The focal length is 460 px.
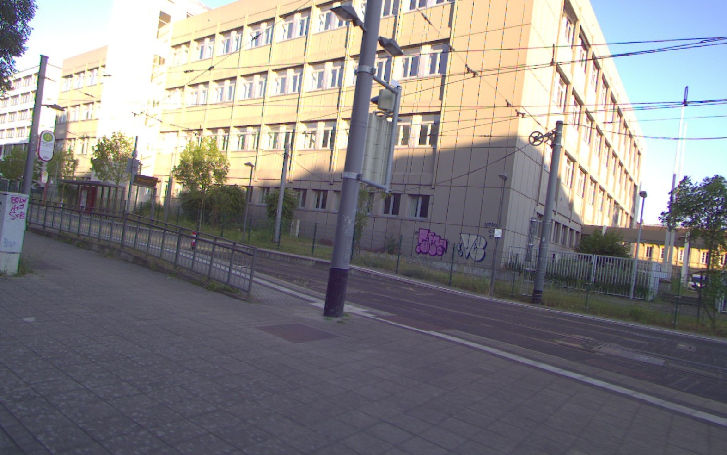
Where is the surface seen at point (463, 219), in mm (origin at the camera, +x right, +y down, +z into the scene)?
(6090, -455, 27916)

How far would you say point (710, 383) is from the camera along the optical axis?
269 inches

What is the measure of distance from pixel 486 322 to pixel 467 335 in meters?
2.24

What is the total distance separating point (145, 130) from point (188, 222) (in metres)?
17.1

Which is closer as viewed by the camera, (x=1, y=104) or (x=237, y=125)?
(x=1, y=104)

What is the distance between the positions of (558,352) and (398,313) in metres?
3.21

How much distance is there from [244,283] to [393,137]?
4.74 metres

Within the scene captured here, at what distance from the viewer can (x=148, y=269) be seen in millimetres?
11106

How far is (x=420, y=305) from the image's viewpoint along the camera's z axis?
1167cm

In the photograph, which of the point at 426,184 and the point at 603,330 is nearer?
the point at 603,330

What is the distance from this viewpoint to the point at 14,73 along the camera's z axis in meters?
11.6

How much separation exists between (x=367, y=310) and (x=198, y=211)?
2677 centimetres

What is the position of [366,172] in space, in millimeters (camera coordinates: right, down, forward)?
(58, -1021, 8838)

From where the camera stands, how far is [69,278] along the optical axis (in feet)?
28.4

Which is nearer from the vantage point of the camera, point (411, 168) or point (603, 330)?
point (603, 330)

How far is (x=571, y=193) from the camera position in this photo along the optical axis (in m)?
37.8

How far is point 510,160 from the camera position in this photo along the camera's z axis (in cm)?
2657

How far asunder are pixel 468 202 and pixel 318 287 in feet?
56.7

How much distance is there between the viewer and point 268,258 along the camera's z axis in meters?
21.6

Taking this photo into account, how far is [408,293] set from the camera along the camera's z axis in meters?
14.5

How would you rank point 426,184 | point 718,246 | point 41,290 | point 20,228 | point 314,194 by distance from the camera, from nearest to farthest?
point 41,290
point 20,228
point 718,246
point 426,184
point 314,194

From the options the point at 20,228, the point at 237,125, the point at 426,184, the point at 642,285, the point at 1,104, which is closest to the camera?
the point at 20,228

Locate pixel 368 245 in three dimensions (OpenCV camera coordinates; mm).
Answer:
(337, 1192, 32006)
